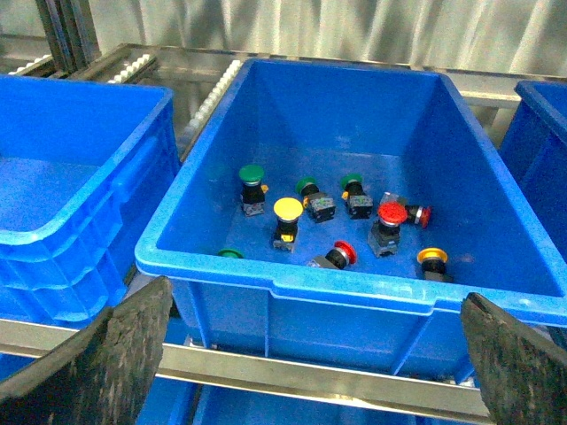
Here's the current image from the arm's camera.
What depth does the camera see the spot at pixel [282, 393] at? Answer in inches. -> 14.2 inches
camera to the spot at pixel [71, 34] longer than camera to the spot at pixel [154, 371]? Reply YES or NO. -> YES
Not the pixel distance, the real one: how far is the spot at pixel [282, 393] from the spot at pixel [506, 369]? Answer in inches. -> 12.5 inches
